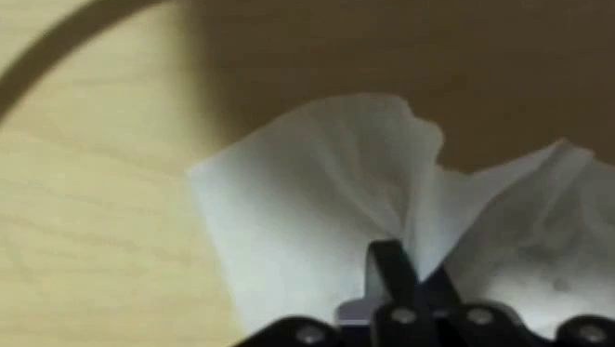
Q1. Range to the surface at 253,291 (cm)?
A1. Approximately 18.0 cm.

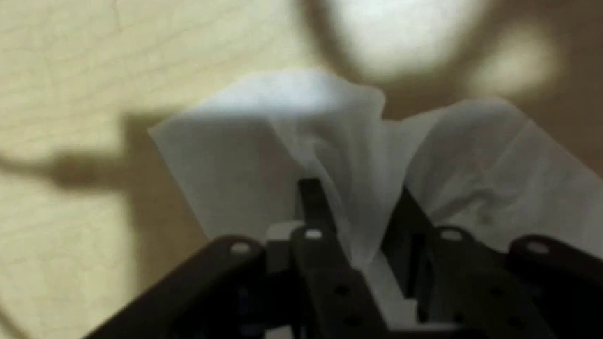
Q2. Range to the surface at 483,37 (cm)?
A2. Approximately 16.3 cm.

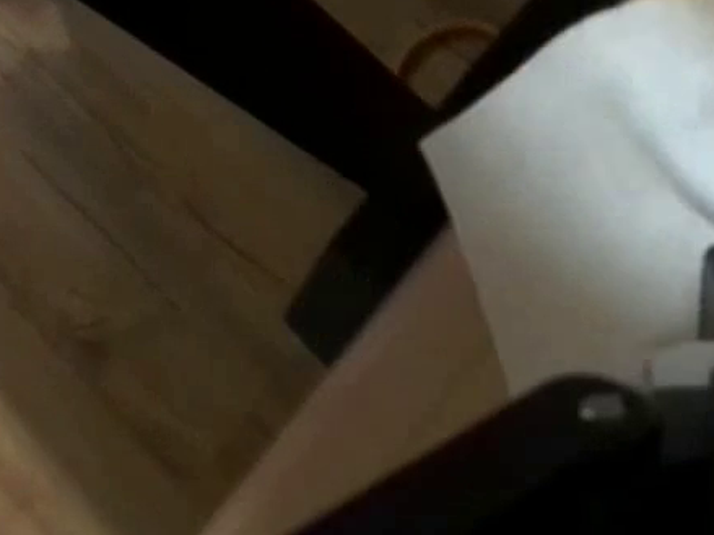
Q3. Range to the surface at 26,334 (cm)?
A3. Approximately 127.1 cm.

